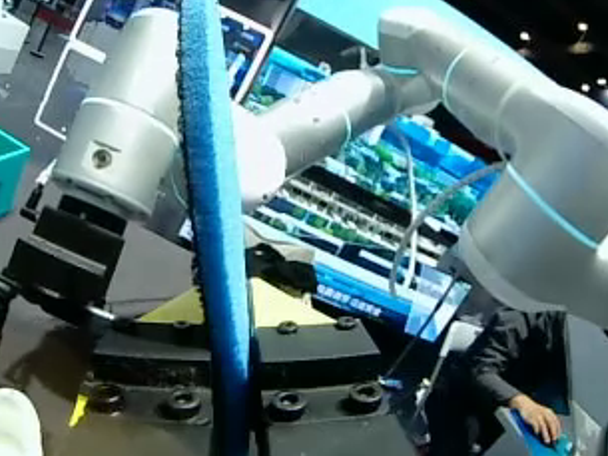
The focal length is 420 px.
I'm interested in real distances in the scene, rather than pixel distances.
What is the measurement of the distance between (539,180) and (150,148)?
31.9 centimetres

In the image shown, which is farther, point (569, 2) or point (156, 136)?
point (569, 2)

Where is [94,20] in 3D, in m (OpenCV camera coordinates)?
(-3.220, -3.080, 5.330)

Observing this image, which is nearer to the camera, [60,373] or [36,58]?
[60,373]

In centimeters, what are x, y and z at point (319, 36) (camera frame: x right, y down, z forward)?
(11.1, -112.4, 232.4)

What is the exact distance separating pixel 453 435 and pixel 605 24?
6.679m

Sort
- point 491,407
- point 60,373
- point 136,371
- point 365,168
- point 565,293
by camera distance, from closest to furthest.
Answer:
point 136,371 → point 565,293 → point 60,373 → point 491,407 → point 365,168

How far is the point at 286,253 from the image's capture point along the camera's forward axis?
1868 millimetres

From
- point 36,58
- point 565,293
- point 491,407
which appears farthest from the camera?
point 36,58

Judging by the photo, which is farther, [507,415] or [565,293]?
[507,415]

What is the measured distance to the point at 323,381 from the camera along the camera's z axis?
84 mm

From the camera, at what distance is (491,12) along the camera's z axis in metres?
6.164

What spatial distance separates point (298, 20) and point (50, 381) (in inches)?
91.75

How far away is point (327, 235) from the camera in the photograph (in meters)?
2.388

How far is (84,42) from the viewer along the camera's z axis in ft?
17.205

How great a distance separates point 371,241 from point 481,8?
589.2 cm

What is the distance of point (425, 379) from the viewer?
158.7 centimetres

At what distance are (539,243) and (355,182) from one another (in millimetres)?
2123

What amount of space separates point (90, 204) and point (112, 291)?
1.419 ft

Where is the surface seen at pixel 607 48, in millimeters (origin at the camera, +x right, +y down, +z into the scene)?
(5323, -2594, 5375)

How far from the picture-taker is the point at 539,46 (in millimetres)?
6291

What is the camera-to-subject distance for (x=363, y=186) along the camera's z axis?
2.429m

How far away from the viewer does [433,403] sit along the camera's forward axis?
147.2 centimetres
